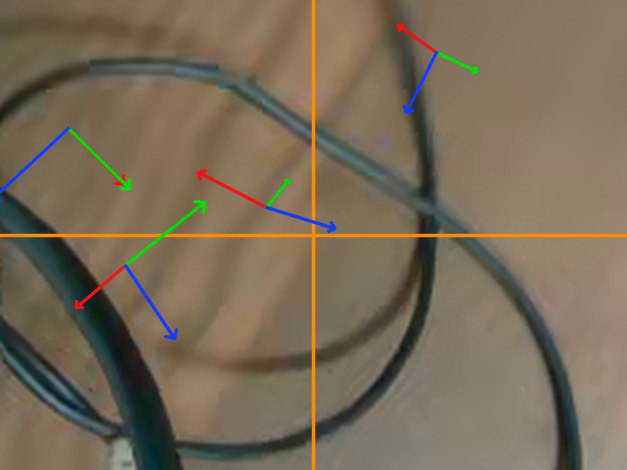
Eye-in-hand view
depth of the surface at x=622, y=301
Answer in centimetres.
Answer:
32.0cm
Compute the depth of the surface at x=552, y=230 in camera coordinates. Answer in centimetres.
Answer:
32.3cm
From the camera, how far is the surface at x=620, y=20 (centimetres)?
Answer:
34.1cm
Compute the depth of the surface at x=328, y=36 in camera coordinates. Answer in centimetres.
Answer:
33.0cm
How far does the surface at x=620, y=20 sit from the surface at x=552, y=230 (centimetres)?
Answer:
8.1cm
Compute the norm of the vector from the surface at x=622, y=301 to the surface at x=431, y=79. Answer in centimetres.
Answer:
10.2cm
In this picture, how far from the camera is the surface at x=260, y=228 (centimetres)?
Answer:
31.3cm
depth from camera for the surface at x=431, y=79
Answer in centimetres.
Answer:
33.0cm
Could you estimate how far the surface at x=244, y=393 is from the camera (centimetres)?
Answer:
30.0cm
